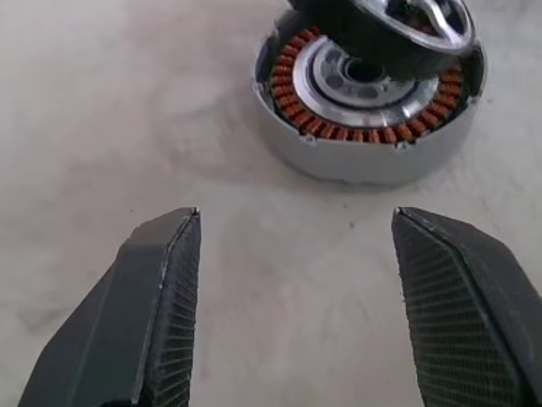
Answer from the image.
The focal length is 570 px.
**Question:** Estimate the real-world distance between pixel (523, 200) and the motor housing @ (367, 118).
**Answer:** 0.07 m.

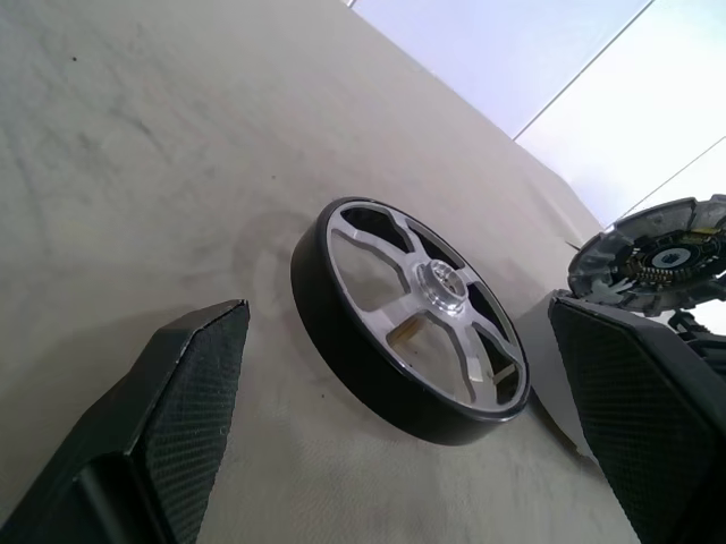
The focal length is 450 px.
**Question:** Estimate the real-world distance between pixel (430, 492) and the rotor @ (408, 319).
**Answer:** 0.05 m.

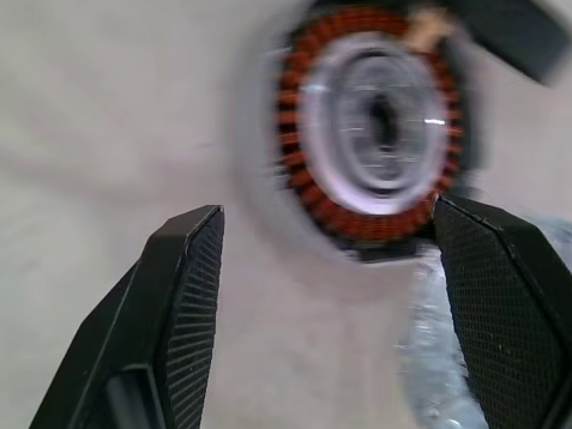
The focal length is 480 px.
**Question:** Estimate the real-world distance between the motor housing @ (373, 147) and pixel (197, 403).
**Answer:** 0.11 m.

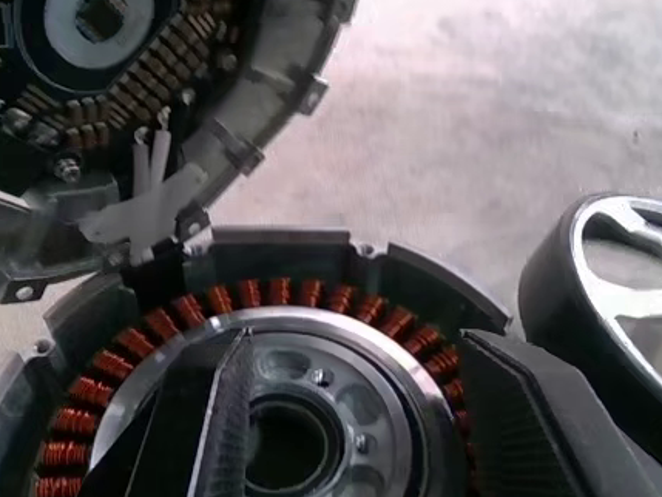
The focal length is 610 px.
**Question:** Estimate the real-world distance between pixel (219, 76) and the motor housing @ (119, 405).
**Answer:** 0.06 m.

